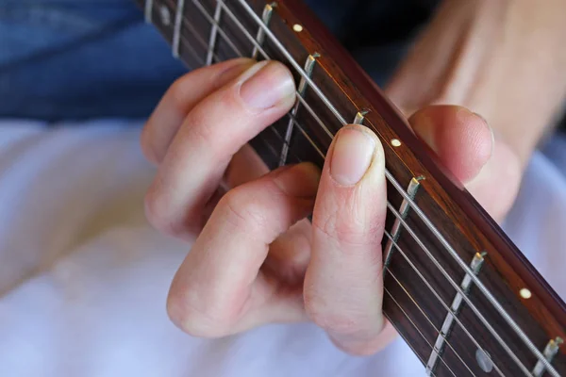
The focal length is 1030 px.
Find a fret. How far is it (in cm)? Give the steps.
Location: (452, 315)
Edge pixels: (427, 374), (479, 254)
Span in the image = √((479 - 427)² + (374 - 254)²) = 131 px
Real span ≈ 3.5 cm
Distance from the camera = focal length × real span / span in the image = 1030 × 3.5 / 131 = 27.5 cm
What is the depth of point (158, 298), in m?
0.350
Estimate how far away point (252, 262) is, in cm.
30.7
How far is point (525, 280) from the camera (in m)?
0.253
